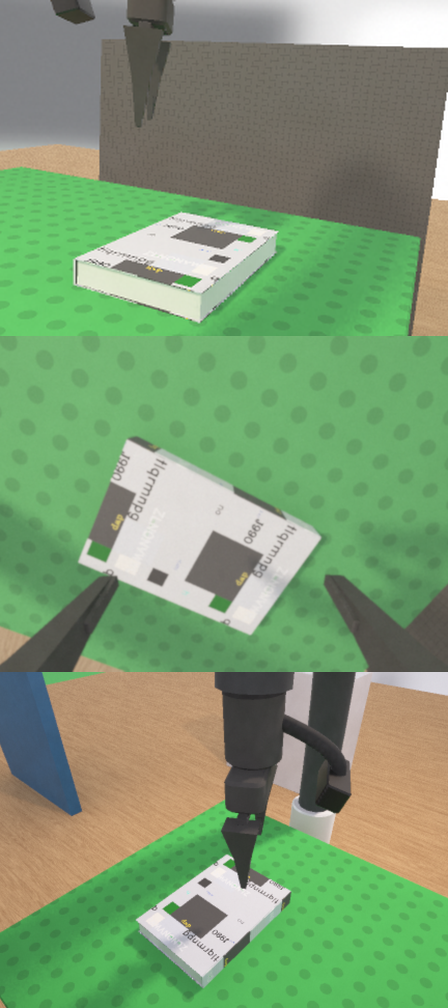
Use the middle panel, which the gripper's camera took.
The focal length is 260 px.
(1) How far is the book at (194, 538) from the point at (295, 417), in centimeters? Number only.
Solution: 13.8
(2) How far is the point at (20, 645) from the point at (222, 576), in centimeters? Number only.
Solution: 163.0
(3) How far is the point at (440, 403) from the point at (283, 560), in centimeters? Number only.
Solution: 19.0
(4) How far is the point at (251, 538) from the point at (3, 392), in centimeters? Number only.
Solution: 24.7
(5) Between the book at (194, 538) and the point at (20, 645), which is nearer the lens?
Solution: book at (194, 538)
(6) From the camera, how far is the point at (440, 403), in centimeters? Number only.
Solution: 22.1
